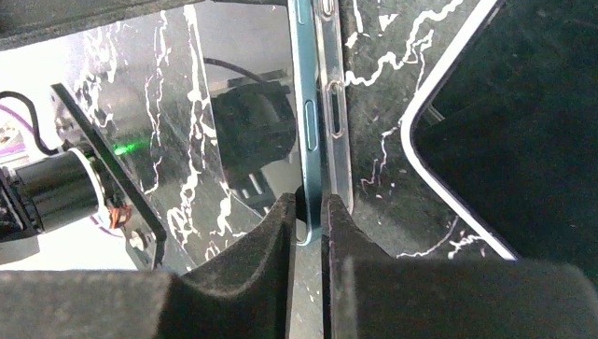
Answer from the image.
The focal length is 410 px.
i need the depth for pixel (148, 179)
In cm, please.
31.5 cm
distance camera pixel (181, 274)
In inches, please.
13.3 in
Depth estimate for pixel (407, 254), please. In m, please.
0.150 m
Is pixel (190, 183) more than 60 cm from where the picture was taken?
no
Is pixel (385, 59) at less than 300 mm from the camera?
yes
